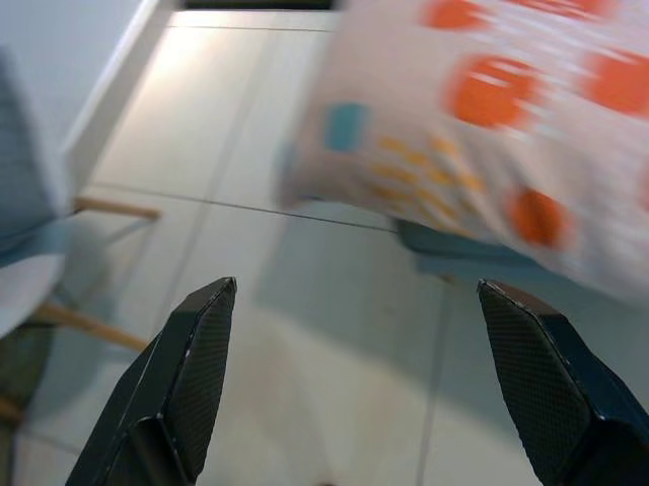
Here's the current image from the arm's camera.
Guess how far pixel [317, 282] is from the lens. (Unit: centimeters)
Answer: 86 cm
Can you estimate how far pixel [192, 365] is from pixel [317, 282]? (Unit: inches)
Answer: 31 in
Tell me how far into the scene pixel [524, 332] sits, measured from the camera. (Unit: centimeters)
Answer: 9 cm
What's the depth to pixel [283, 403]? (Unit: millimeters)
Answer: 803 mm
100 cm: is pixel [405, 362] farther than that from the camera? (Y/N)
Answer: N
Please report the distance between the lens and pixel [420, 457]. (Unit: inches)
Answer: 28 in
